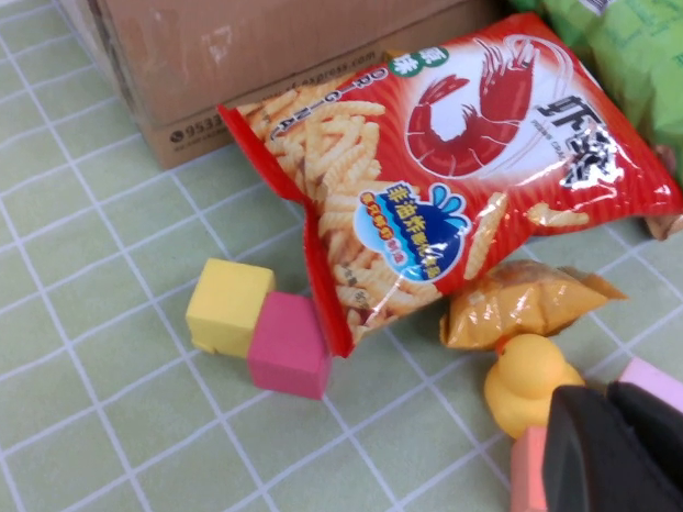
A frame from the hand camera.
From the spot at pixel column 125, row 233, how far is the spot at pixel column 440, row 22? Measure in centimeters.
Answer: 24.3 cm
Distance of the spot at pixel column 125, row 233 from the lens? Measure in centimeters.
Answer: 40.1 cm
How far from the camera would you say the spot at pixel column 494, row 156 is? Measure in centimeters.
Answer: 33.6 cm
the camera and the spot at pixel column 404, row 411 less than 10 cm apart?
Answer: no
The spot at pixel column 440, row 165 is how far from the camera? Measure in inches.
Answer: 13.2 in
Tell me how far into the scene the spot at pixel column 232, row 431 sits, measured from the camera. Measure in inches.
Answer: 13.0 in
